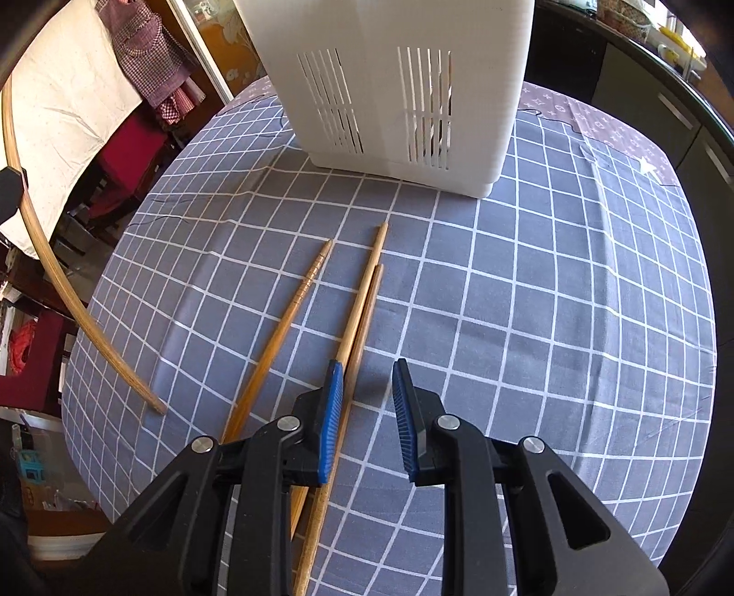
which one is more distant the spot at (306,194) or the spot at (583,288) spot at (306,194)
If you measured from the camera, would the spot at (487,255) or the spot at (480,81) be closer? spot at (480,81)
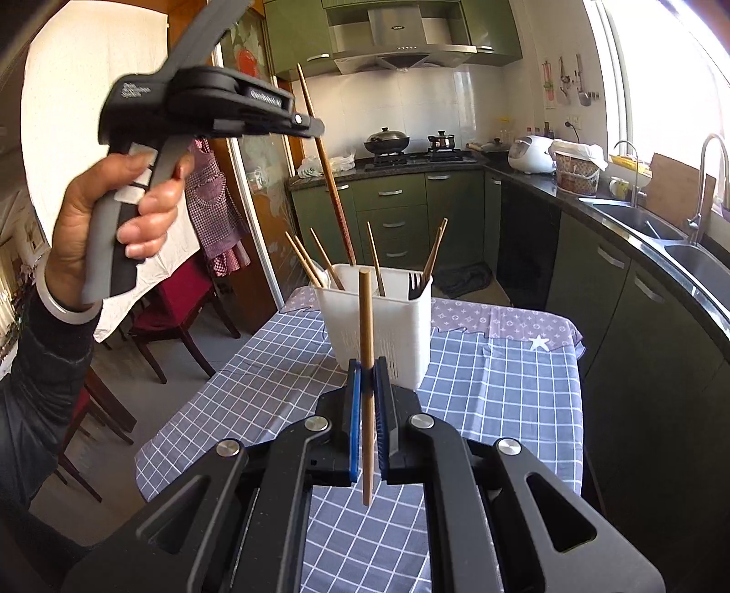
which one is more distant the spot at (158,356) or the spot at (211,393) spot at (158,356)
If you measured from the camera, would the spot at (170,434) or the spot at (507,210) be closer? spot at (170,434)
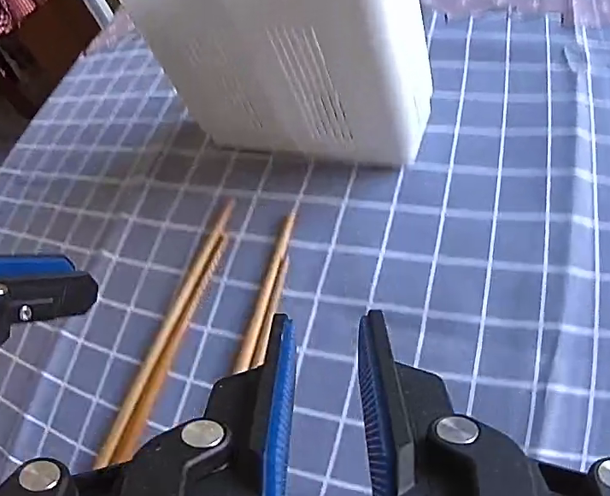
which one is more distant the spot at (138,37) or the spot at (200,332) spot at (138,37)
If you measured from the camera, would the spot at (51,7) or the spot at (46,236) be closer? spot at (46,236)
